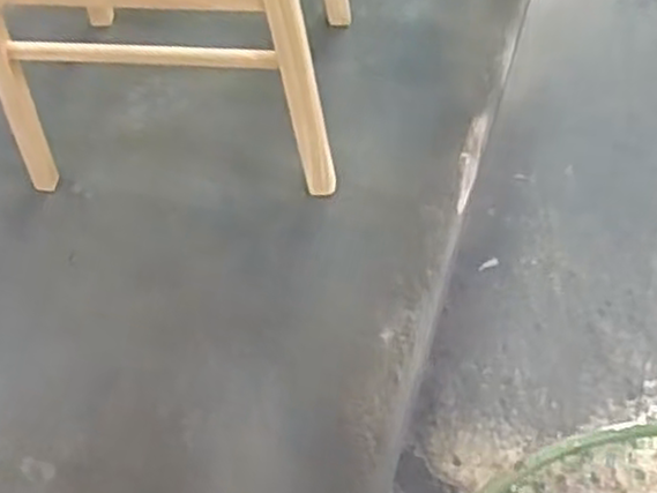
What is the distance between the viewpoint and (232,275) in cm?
130.0

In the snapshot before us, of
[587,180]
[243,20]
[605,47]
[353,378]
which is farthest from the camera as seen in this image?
[605,47]

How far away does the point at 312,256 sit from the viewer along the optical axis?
1309 millimetres

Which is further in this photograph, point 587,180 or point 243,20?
point 587,180

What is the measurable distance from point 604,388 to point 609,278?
0.800 feet

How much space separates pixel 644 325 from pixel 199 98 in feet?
3.054

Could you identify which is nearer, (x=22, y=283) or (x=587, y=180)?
(x=22, y=283)

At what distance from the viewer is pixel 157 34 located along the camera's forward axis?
1696 millimetres

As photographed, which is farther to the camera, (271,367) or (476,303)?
(476,303)

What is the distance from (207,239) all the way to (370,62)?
49.1cm

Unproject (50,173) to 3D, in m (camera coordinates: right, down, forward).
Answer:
(-0.469, -0.122, 1.374)

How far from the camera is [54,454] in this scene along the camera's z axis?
3.671 ft

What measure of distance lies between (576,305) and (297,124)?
760 millimetres

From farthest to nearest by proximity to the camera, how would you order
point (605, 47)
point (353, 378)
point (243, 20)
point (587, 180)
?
1. point (605, 47)
2. point (587, 180)
3. point (243, 20)
4. point (353, 378)

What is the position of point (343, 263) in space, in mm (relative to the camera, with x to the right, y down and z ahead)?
(19, 26, 1291)

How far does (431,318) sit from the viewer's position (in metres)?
1.215

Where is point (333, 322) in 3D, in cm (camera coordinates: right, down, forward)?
(0.3, 11.2, 123.8)

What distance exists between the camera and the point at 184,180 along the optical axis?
1.392m

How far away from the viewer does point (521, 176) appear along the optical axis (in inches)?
72.58

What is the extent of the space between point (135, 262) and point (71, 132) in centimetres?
29.6

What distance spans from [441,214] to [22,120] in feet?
2.202

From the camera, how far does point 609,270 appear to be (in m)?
1.710

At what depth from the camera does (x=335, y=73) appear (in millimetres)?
1564
